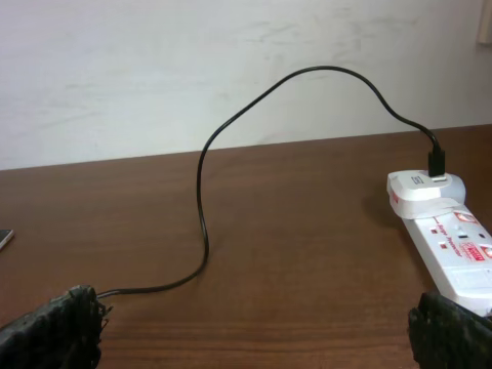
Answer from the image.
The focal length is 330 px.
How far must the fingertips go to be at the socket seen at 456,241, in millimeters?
291 mm
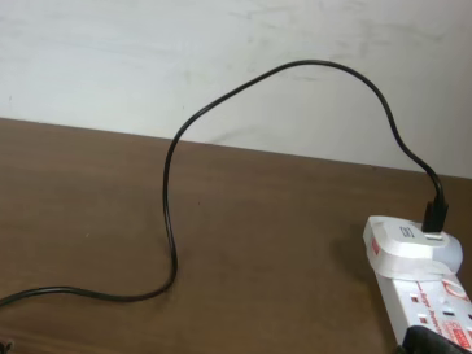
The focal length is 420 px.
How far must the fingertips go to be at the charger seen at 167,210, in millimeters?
360 mm
